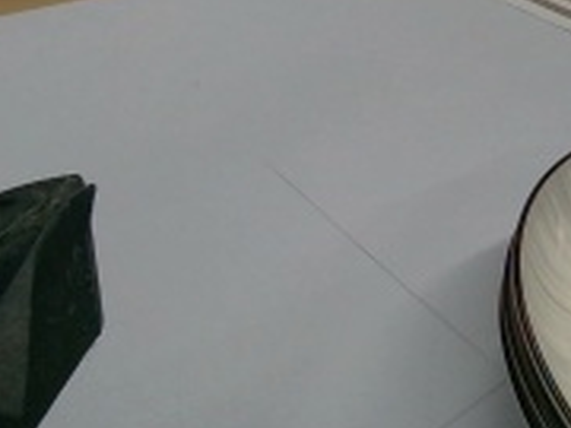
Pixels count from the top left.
Of the pair the surface at (195, 74) and the surface at (26, 229), the one farther out is the surface at (195, 74).
The distance from the camera to the surface at (274, 55) minus the distance to the surface at (404, 179) comes out to 8.8 centimeters.
In this image, the depth of the surface at (537, 156) is roughly 29.0 centimeters.
